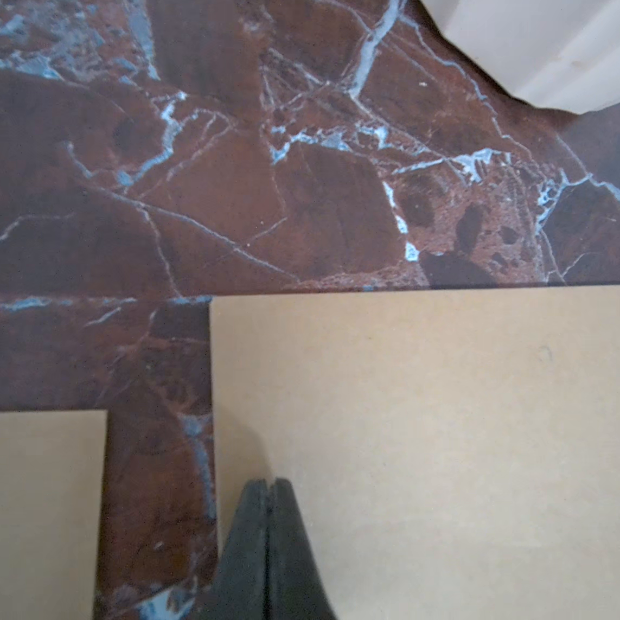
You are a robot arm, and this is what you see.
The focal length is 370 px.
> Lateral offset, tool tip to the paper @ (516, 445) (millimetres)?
83 to the right
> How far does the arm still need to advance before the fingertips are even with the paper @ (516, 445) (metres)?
0.024
